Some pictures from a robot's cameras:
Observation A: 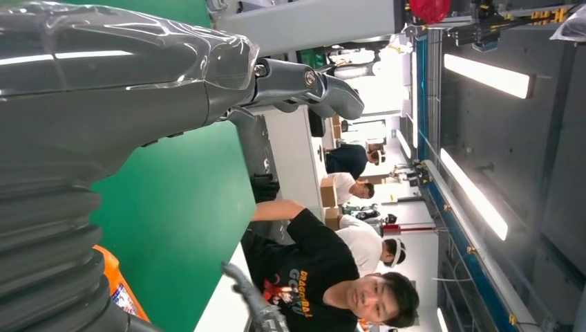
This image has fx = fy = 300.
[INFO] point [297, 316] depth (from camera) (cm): 112.5
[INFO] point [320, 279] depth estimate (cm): 112.9
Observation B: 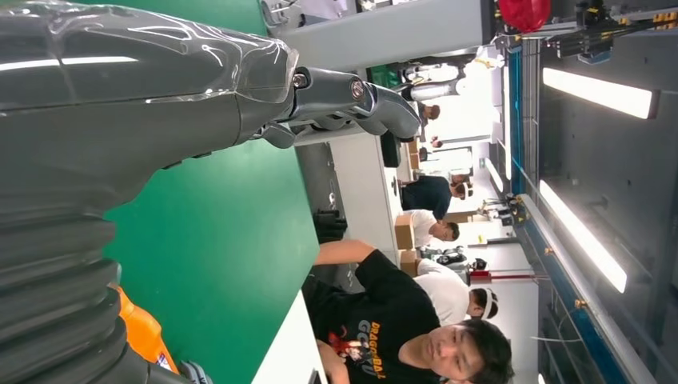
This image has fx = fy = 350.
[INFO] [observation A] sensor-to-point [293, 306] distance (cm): 112.7
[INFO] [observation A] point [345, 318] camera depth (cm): 109.1
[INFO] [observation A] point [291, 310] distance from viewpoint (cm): 113.0
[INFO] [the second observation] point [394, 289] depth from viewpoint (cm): 117.2
